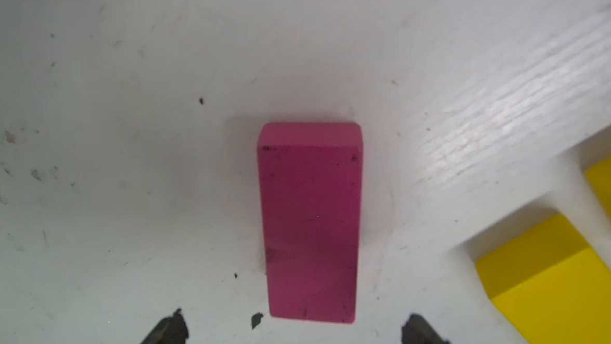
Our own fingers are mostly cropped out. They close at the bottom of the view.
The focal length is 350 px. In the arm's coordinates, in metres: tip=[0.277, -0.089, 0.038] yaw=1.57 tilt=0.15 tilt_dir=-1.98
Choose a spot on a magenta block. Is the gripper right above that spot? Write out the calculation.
Magenta block: pixel (307, 223)
Spot straight below the gripper: (301, 284)
Error right in the picture ≈ 0.001 m
Error up in the picture ≈ 0.022 m
Picture right, in the arm's axes = (cos(yaw), sin(yaw)) = (cos(1.57), sin(1.57)) = (0.001, 1.000)
Picture up, in the arm's axes = (-sin(yaw), cos(yaw)) = (-1.000, 0.001)
Move = error right × picture right + error up × picture up = 0.001 × (0.001, 1.000) + 0.022 × (-1.000, 0.001) = (-0.022, 0.001) m
Goal = tip + move = (0.277, -0.089) + (-0.022, 0.001) = (0.255, -0.088) m
Length of the move = √((-0.022)² + 0.001²) = 0.022 m
Lined up (within 0.02 m)? 0.022 ≥ 0.02, so no
